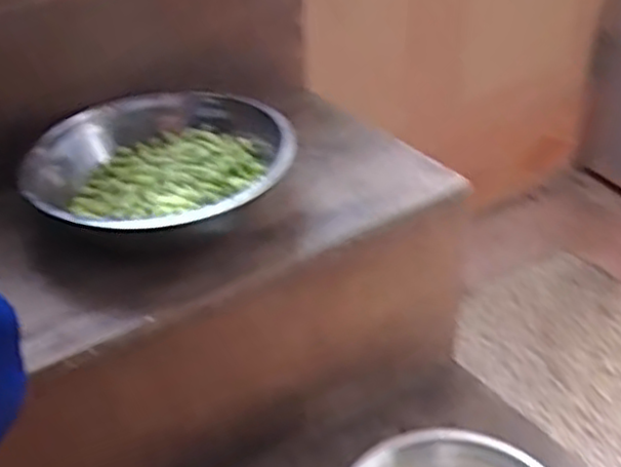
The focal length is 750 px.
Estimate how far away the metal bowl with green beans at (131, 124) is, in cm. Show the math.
Edge pixels: (17, 182), (297, 143)
Real span ~ 26.6 cm
Apparent span = sqrt((297 - 17)**2 + (182 - 143)**2) = 283 px
Distance from the camera = focal length * real span / apparent span = 750 * 26.6 / 283 = 70.5 cm
